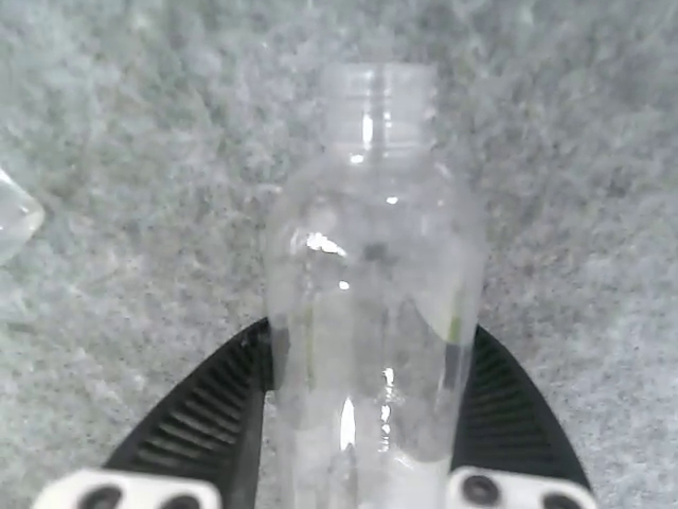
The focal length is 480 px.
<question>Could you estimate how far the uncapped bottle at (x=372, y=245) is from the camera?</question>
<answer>around 112 mm</answer>
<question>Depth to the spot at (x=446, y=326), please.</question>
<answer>around 121 mm</answer>
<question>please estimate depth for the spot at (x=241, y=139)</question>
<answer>around 112 mm</answer>
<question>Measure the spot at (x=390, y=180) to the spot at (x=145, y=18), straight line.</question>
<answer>around 63 mm</answer>
